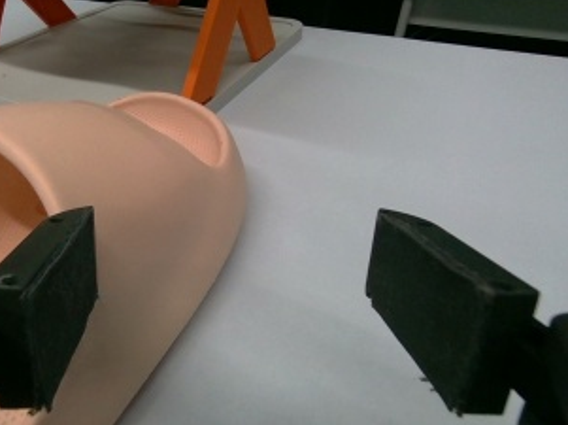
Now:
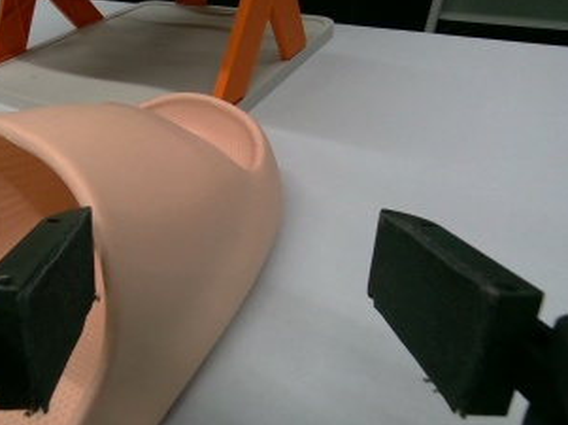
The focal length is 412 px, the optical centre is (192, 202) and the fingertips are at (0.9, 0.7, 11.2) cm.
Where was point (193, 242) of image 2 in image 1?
[154, 235]
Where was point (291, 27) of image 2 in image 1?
[259, 29]
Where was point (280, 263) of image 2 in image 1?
[246, 257]
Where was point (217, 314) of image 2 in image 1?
[181, 305]
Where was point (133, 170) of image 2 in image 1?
[94, 166]
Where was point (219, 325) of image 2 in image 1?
[184, 316]
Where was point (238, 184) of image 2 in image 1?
[203, 180]
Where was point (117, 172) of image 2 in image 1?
[79, 168]
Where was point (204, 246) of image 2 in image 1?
[166, 239]
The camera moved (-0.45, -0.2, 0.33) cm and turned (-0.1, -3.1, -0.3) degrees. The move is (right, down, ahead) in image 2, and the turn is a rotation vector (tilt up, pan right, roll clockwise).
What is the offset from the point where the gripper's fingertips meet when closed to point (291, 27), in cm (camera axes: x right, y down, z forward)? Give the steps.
Same point in image 1: (259, 29)
Lens distortion: small
Corrected for the turn = (259, 29) rotated by (0.1, 3.1, 0.3) degrees = (283, 27)
Disparity in x = 283 - 291 = -8 px, too small to triangulate
Estimated depth ≈ 30.5 cm
Right of the camera = (x - centre x) · depth / focal length = (291 - 192) · 30.5 / 412 = 7.3 cm
Down from the camera = (y - centre y) · depth / focal length = (27 - 202) · 30.5 / 412 = -13.0 cm
From the fingertips = (right, down, depth) - fingertips = (7.3, -13.0, 30.5) - (0.9, 0.7, 11.2) = (6.4, -13.7, 19.3) cm
Is that point where the fingertips would close? no
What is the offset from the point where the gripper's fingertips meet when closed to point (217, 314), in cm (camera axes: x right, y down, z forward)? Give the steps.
Same point in image 1: (181, 305)
Lens distortion: small
Corrected for the turn = (181, 305) rotated by (0.1, 3.1, 0.3) degrees = (203, 304)
Disparity in x = 203 - 217 = -14 px
Pixels from centre = 203 - 192 = 11 px
Depth = (focal length · move right - pixels from centre · move ahead) / disparity = (412 · (-0.45) - 11 · 0.33) / (-14) = (-185.4 - 3.63) / (-14) = -189.03 / (-14) = 13.5 cm
Right of the camera = (x - centre x) · depth / focal length = (217 - 192) · 13.5 / 412 = 0.8 cm
Down from the camera = (y - centre y) · depth / focal length = (314 - 202) · 13.5 / 412 = 3.7 cm
From the fingertips = (right, down, depth) - fingertips = (0.8, 3.7, 13.5) - (0.9, 0.7, 11.2) = (-0.1, 3.0, 2.3) cm
Is that point where the fingertips would close? no
